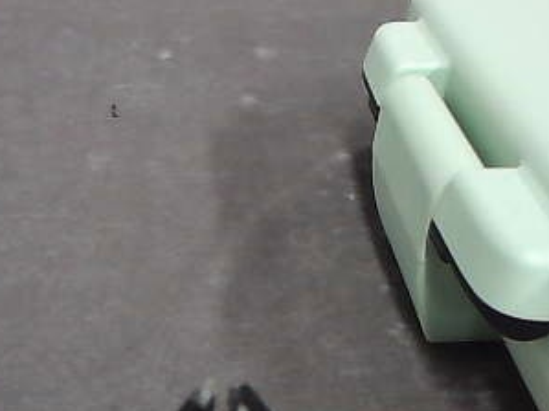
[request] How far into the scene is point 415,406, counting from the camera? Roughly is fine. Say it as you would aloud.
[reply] Twenty-nine centimetres
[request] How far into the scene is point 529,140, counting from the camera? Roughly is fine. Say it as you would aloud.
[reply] Twenty-seven centimetres
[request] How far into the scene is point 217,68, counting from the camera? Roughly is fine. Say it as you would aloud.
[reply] Fifty-three centimetres
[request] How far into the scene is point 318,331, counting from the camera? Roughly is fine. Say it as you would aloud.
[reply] Thirty-two centimetres
